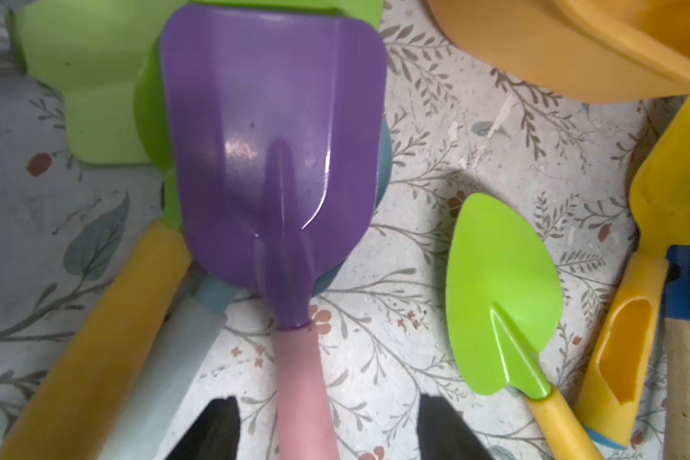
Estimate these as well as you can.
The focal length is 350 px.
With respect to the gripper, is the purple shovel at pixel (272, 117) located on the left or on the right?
It's left for the purple shovel at pixel (272, 117).
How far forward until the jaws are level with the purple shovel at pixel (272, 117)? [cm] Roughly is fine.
About 4 cm.
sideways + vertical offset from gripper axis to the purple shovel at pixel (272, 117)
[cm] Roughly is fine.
Move the gripper 1 cm left and 7 cm up.
